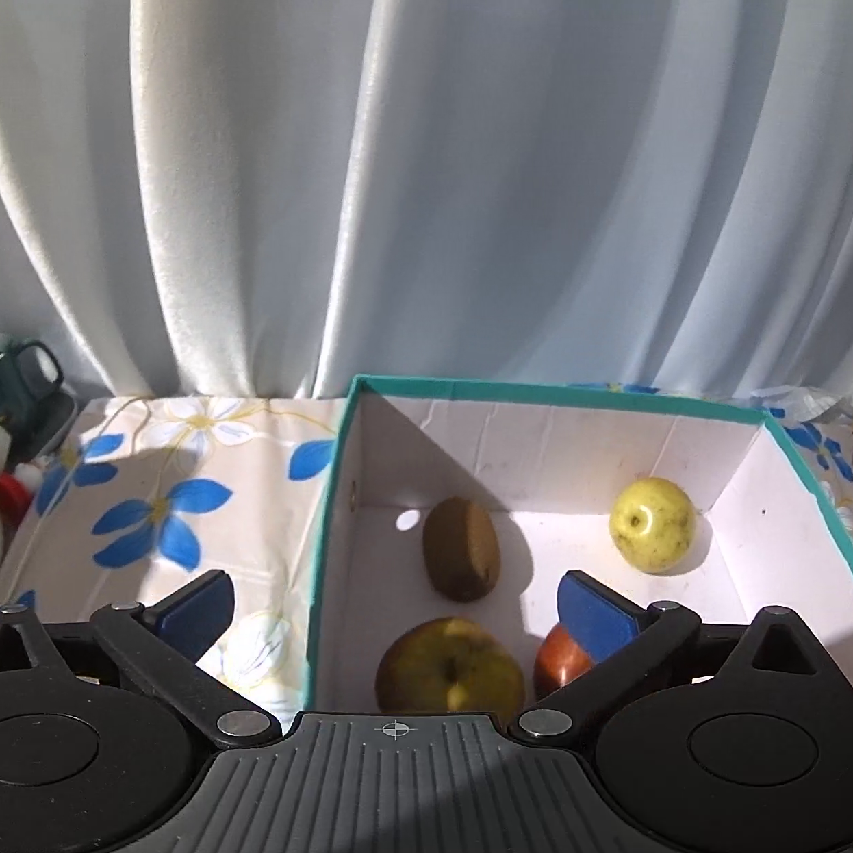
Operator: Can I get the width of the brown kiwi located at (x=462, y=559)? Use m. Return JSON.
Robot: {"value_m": 0.045}
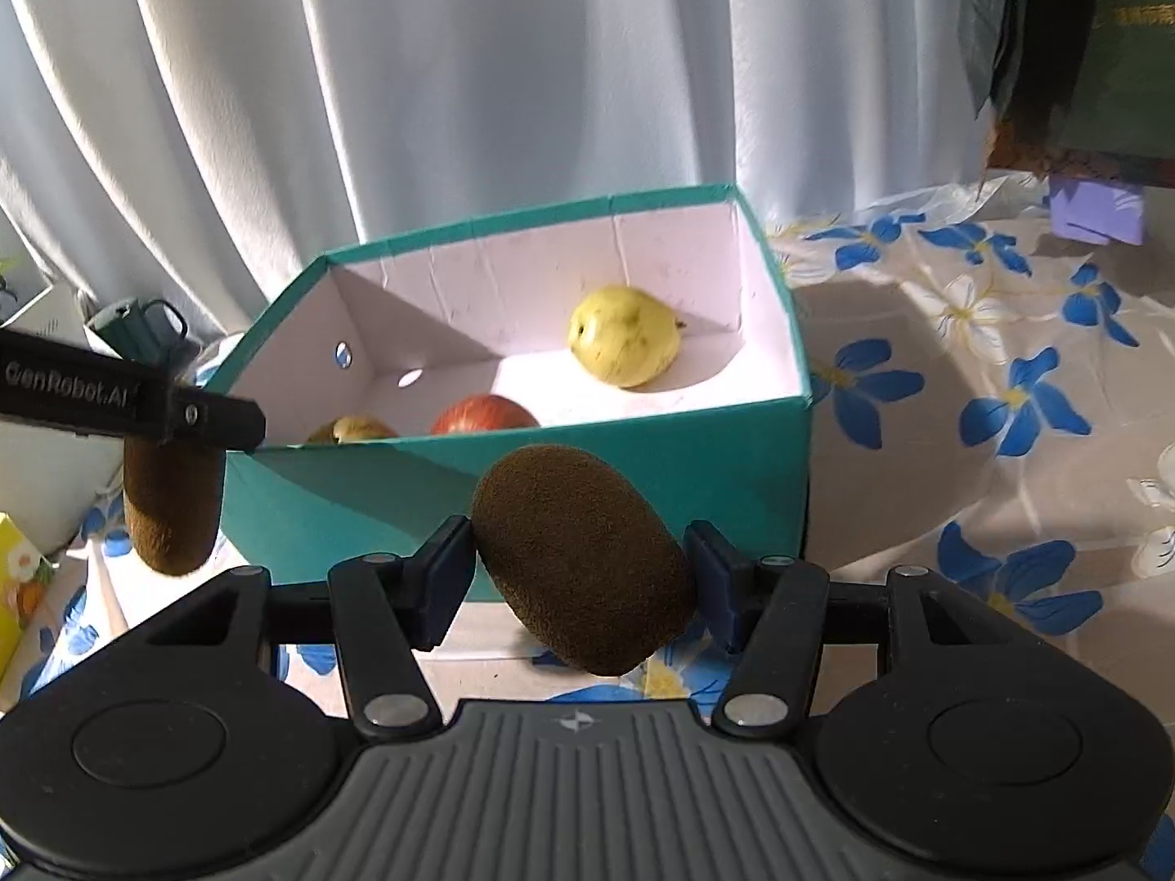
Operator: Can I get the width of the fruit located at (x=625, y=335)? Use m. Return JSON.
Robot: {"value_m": 0.066}
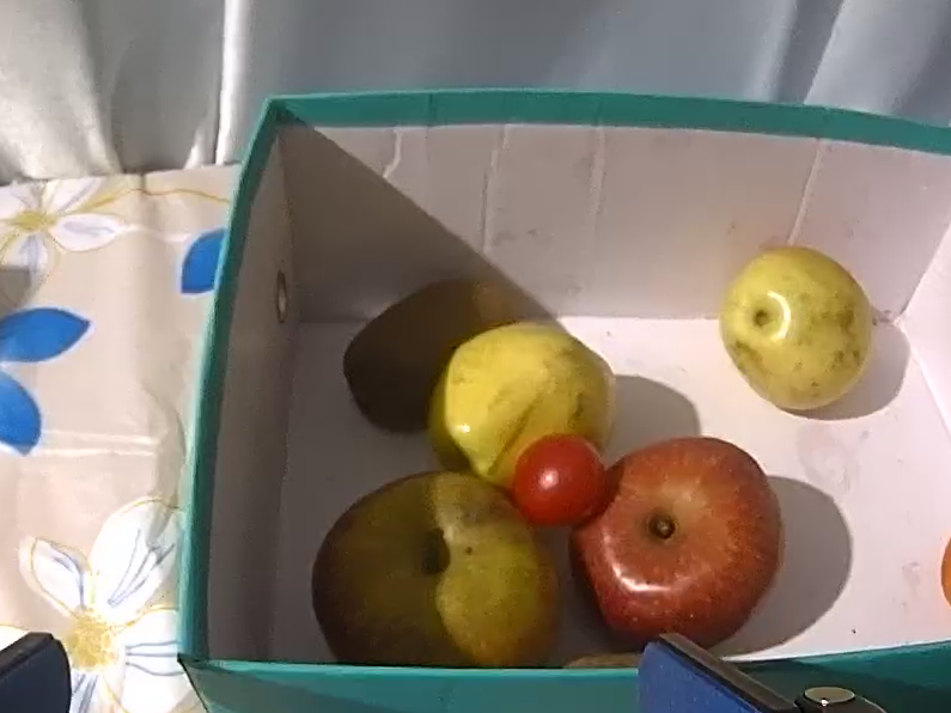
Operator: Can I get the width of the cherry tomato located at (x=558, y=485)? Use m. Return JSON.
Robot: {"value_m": 0.028}
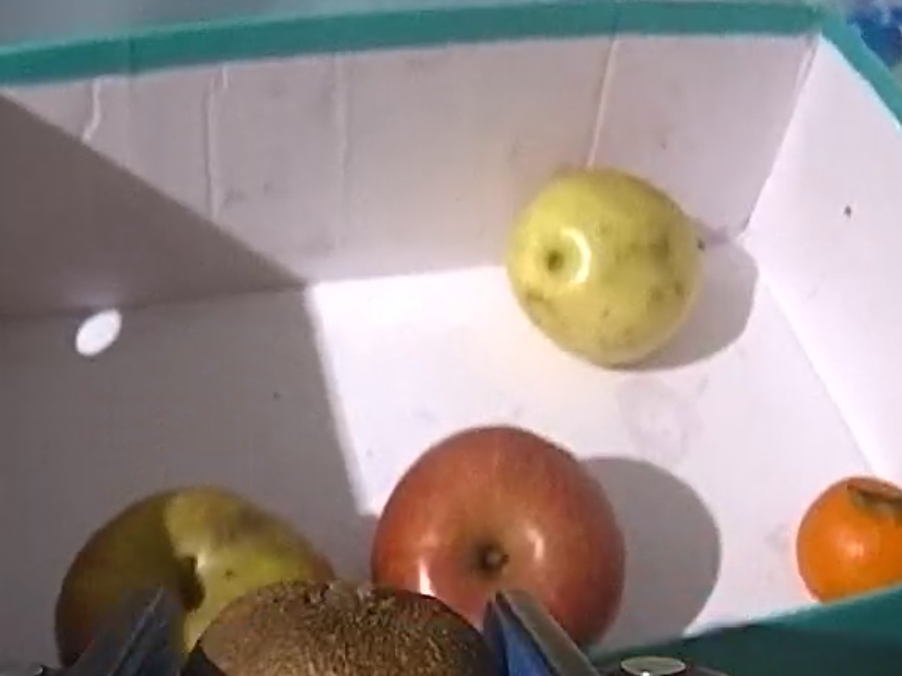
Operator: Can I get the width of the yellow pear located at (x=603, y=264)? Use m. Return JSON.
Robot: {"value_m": 0.062}
